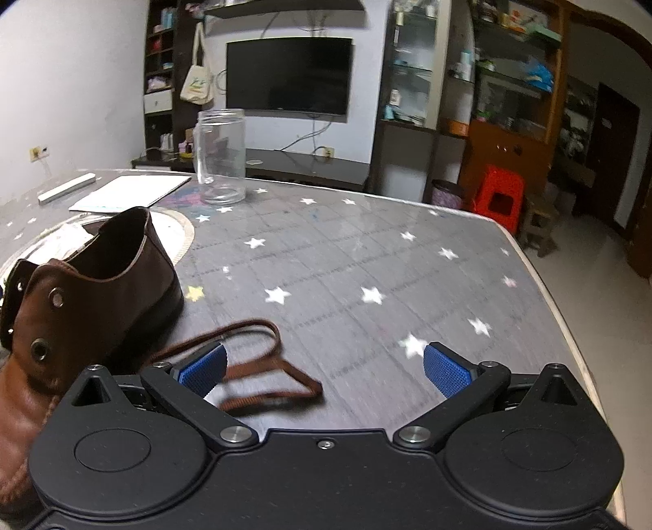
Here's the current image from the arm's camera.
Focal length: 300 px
**distance from camera to the star-patterned table located at <367, 265> (centimeters)?**
32.0

**In three-dimensional space, how far apart are the spot at pixel <267, 407> and the spot at pixel <253, 271> (centimeters)?**
15.0

**I want the one farther from the camera, the spot at pixel <430, 319> or the loose brown shoelace located at <265, 367>.**
spot at pixel <430, 319>

